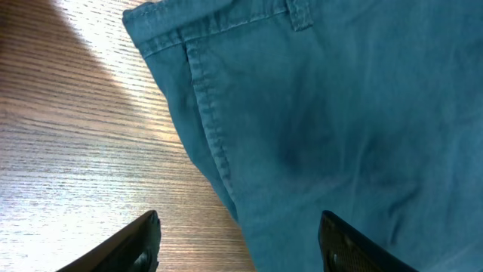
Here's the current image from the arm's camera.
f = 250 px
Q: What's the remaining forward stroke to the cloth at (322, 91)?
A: 6.8 centimeters
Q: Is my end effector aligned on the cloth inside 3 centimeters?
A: No
